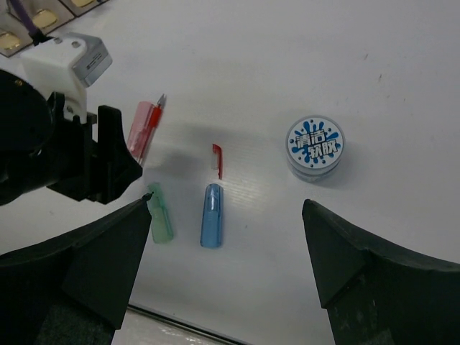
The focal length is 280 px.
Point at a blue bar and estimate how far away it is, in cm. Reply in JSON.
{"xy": [210, 215], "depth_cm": 37.0}
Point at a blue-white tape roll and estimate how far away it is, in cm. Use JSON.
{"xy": [315, 146], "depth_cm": 30.4}
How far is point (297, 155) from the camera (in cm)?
30.6
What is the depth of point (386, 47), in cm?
38.0
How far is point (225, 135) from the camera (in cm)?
40.2
